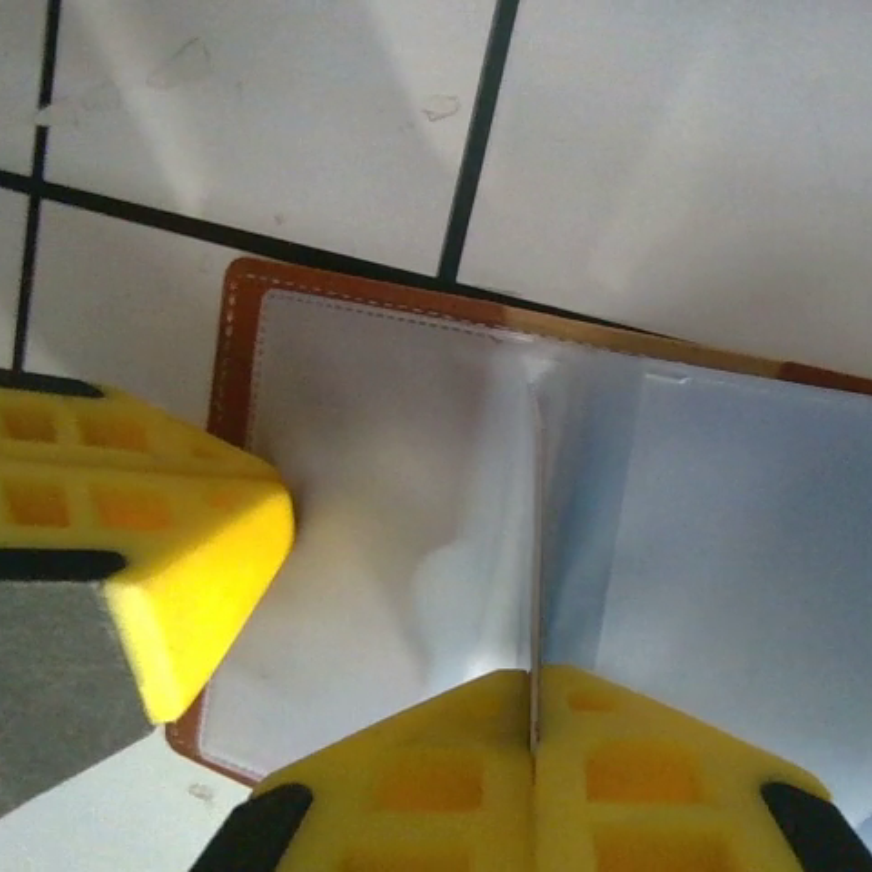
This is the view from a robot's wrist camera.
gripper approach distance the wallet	0.6 inches
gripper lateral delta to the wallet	1.7 inches to the right
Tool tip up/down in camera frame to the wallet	up
